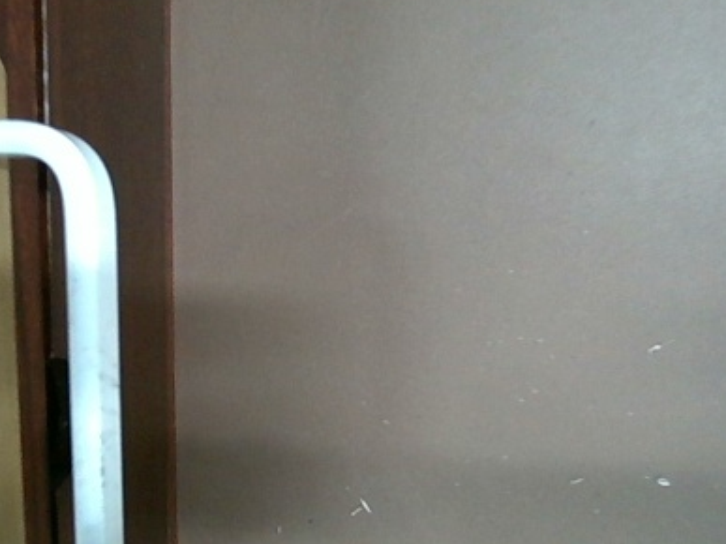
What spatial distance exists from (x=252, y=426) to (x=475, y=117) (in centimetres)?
15.9

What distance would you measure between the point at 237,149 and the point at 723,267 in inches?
7.71

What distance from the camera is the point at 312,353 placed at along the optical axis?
0.308 metres

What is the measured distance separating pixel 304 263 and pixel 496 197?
0.266ft

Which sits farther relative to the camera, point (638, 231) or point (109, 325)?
point (638, 231)

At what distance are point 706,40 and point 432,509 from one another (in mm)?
210

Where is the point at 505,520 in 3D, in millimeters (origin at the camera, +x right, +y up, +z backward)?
(59, -104, -306)

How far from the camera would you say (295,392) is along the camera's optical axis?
0.310m

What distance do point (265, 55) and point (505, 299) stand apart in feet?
0.458

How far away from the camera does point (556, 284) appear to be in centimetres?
29.9

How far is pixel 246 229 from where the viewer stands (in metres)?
0.307

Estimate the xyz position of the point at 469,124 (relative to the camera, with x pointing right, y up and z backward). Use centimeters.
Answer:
(4.1, 5.8, -29.7)

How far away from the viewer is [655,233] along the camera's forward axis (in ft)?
0.966

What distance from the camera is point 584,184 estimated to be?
0.296 metres

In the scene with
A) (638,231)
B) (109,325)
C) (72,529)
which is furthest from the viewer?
(638,231)

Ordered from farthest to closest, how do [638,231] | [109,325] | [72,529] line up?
[638,231] > [72,529] > [109,325]

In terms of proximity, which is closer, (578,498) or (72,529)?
(72,529)

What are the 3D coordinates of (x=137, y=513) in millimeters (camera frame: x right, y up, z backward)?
(-86, -92, -265)

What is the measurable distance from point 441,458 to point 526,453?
3.4cm

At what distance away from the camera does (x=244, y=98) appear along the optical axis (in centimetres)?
30.4

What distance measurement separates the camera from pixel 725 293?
29.4 centimetres

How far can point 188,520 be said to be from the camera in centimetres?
31.8
